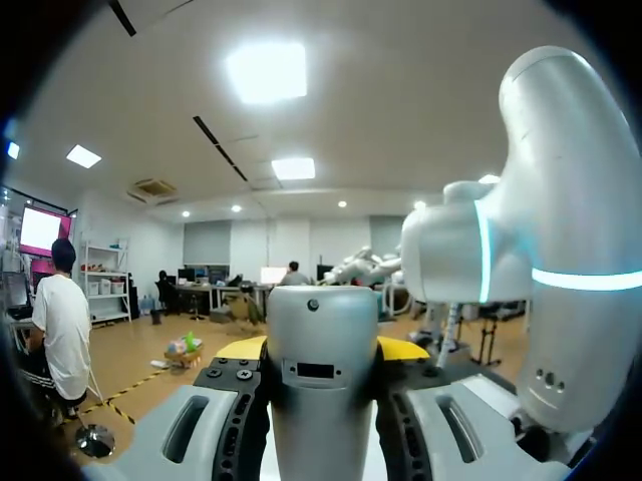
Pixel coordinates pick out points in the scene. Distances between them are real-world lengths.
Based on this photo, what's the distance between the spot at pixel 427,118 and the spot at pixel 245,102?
About 6.2 ft apart.
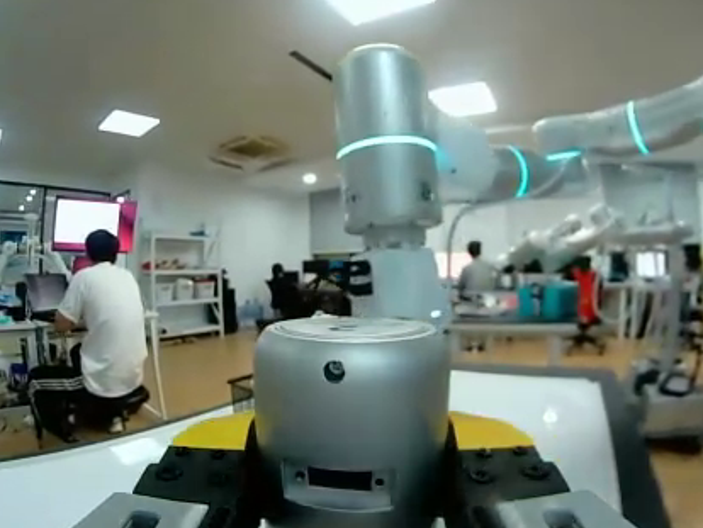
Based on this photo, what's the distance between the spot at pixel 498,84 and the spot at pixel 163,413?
About 12.3 ft apart.
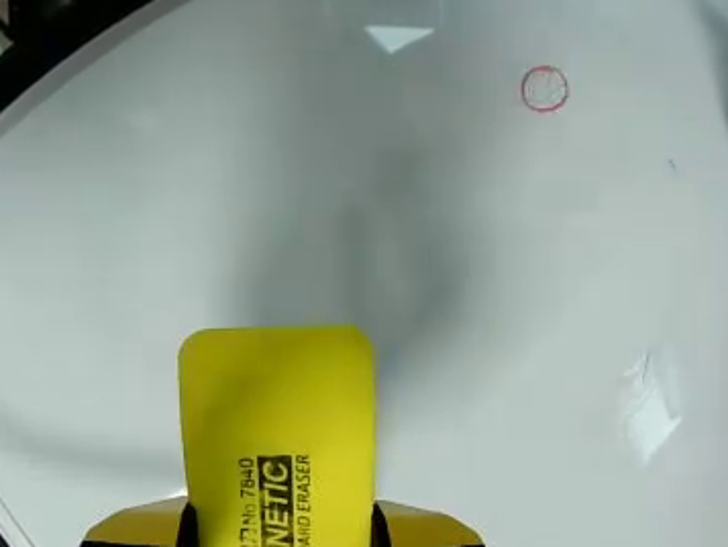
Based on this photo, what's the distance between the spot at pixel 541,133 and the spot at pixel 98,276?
About 0.7 ft apart.
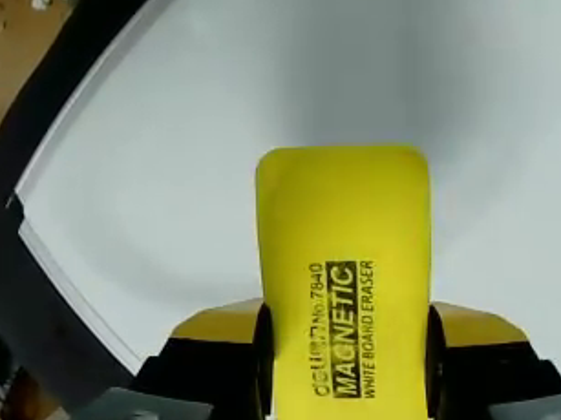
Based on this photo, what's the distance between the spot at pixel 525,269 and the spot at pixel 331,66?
About 0.5 ft apart.
